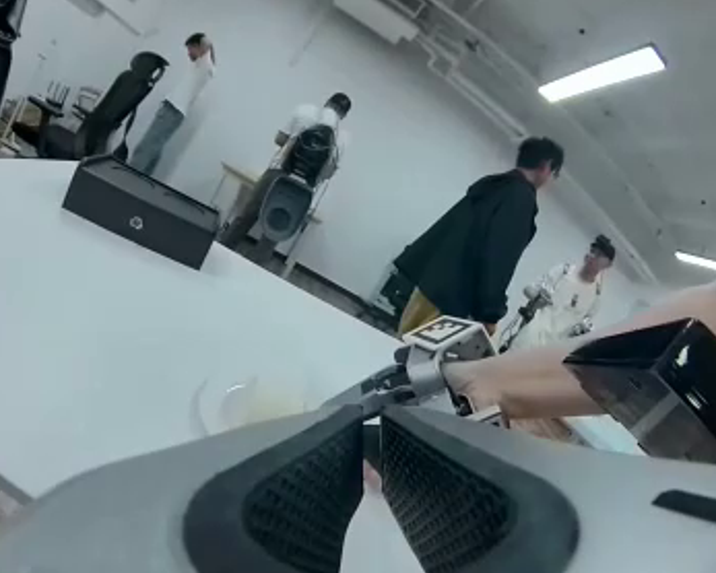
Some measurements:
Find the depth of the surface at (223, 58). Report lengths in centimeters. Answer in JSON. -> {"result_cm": 285.3}
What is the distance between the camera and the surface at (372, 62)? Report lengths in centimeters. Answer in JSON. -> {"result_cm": 306.4}
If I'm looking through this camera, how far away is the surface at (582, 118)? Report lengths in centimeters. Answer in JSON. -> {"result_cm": 315.9}
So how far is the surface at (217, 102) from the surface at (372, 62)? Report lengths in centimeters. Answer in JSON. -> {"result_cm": 183.2}
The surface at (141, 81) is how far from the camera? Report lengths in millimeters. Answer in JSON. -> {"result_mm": 1369}
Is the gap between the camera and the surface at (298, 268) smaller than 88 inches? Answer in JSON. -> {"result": false}
